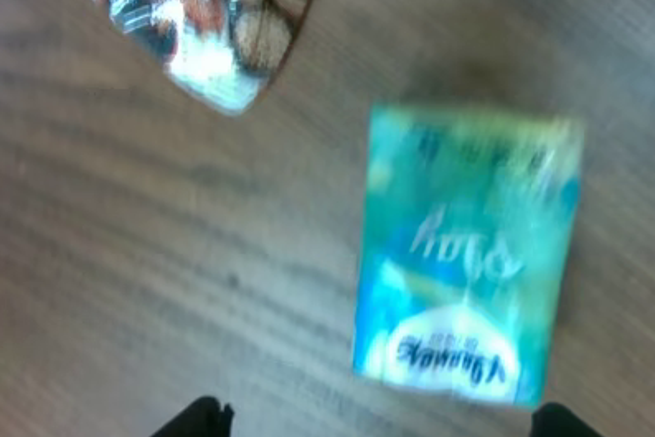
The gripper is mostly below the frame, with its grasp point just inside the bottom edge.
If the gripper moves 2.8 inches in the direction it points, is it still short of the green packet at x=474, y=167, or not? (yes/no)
no
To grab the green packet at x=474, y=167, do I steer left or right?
right
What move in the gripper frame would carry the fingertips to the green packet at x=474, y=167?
right by 0.7 inches, up by 1.3 inches, forward by 1.9 inches
